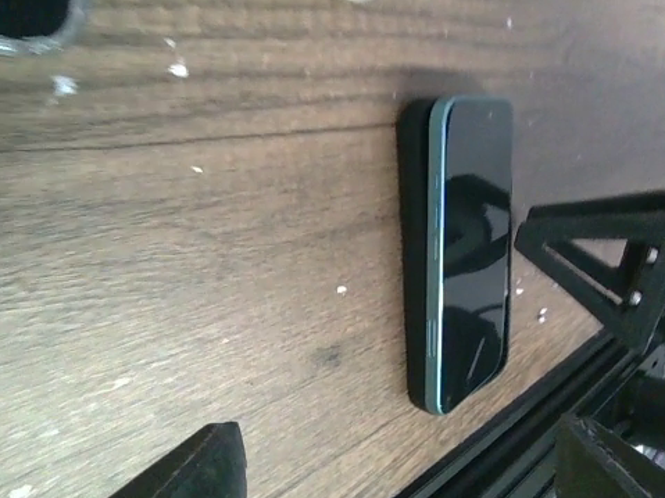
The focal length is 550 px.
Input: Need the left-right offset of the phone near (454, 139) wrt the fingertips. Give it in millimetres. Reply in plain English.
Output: Laterally, the phone near (454, 139) lies away from the gripper tips by 24 millimetres to the right.
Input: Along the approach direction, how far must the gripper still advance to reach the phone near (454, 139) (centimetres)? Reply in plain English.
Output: Along the tool axis, the phone near (454, 139) sits beyond the tool tip by 16.3 centimetres.
